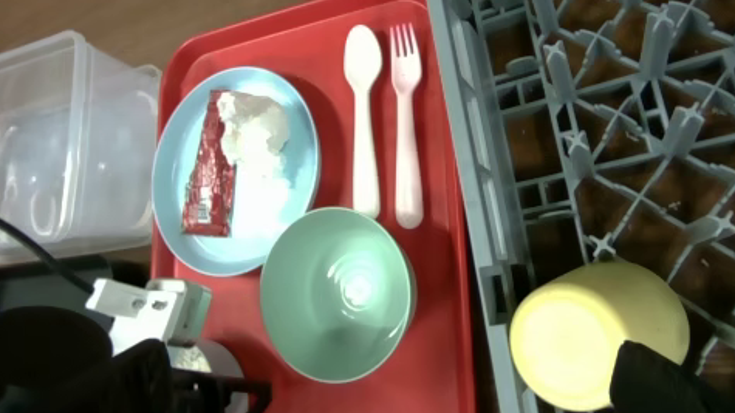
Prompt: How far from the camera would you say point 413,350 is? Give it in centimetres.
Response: Close to 36.5 cm.

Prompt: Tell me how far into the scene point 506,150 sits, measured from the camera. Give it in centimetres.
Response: Depth: 33.7 cm.

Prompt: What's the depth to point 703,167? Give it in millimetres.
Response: Around 286 mm.

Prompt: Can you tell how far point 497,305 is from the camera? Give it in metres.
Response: It's roughly 0.255 m from the lens.

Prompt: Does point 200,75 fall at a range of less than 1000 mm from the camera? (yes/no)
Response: Yes.

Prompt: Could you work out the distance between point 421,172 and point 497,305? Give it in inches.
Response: Close to 5.8 in.

